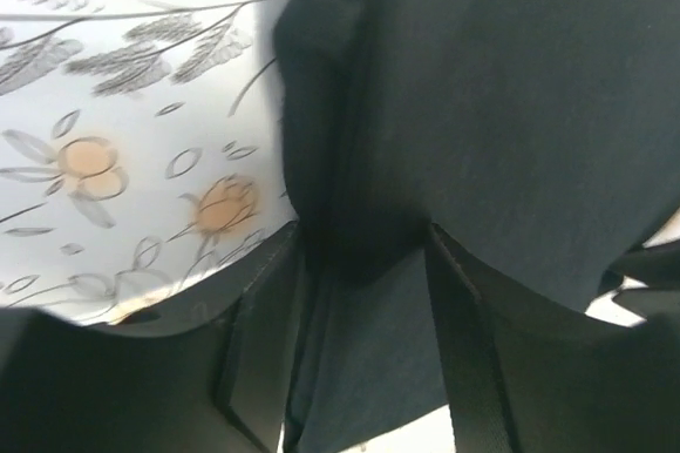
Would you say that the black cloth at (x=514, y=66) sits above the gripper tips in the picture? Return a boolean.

true

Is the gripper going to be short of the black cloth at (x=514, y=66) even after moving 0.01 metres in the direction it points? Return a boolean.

true

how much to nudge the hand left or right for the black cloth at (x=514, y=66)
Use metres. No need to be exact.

0.05 metres right

